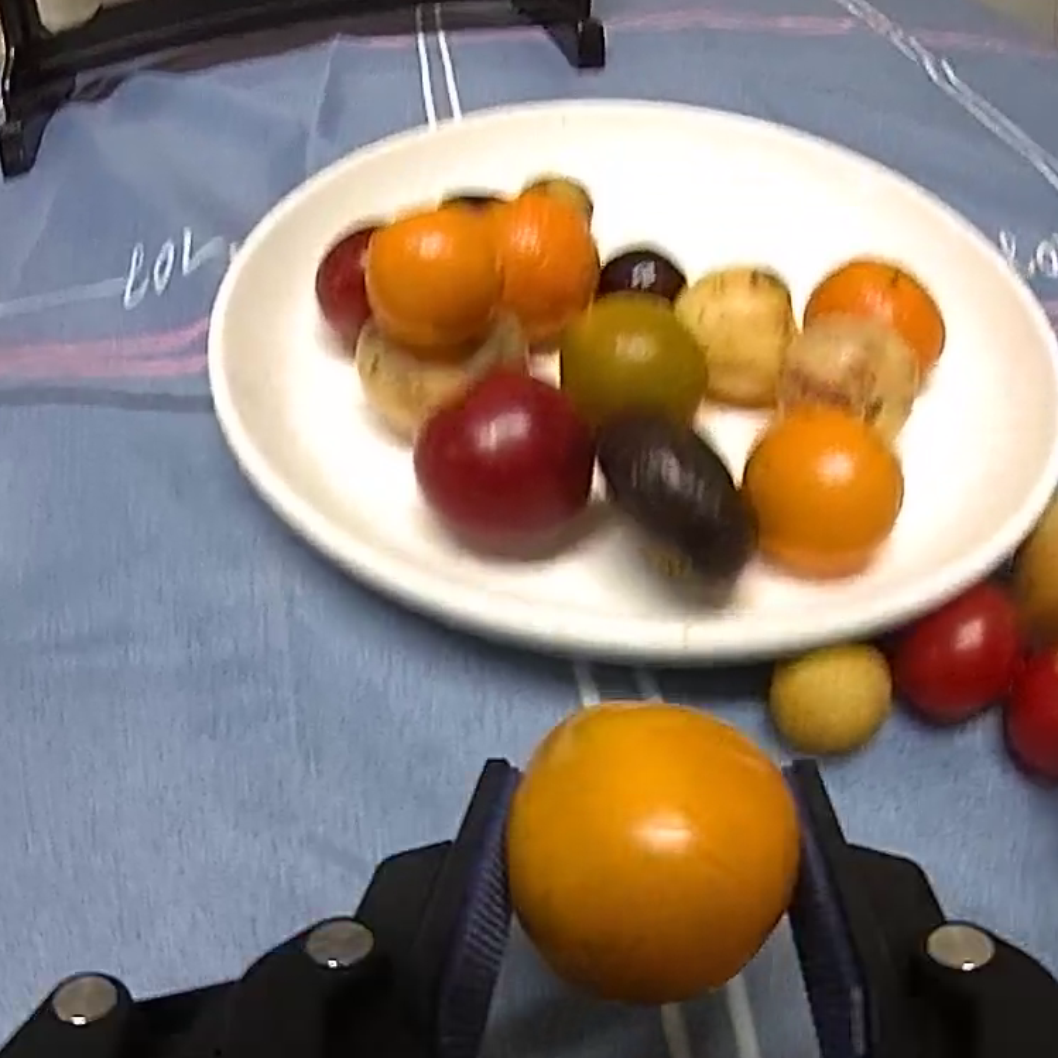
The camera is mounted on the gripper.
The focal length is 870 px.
What vertical direction in the picture is the white plate @ [308, 454] from the orange fruit @ [653, 851], up or down?
up
Is the orange fruit @ [653, 851] farther from the camera or closer to it than the white plate @ [308, 454]?
closer
Is the width of the orange fruit @ [653, 851] too great for fingers that open to 1.9 cm?
yes
The white plate @ [308, 454] is fixed in place; which horizontal direction should the orange fruit @ [653, 851] be shifted to reach it?
left
